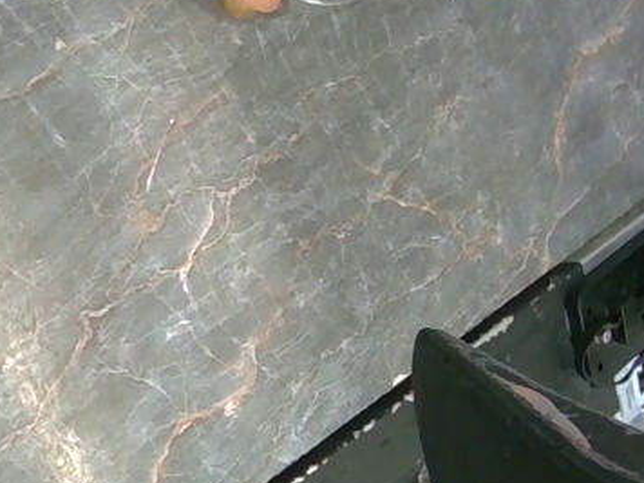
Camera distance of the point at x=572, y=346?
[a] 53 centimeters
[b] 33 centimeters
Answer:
[a] 53 centimeters
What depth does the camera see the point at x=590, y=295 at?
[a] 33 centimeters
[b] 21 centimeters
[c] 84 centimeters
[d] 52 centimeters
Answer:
[d] 52 centimeters
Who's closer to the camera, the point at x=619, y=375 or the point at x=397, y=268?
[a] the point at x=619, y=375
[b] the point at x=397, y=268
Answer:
[b] the point at x=397, y=268
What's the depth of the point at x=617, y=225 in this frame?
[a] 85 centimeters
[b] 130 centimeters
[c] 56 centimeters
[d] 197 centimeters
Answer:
[c] 56 centimeters
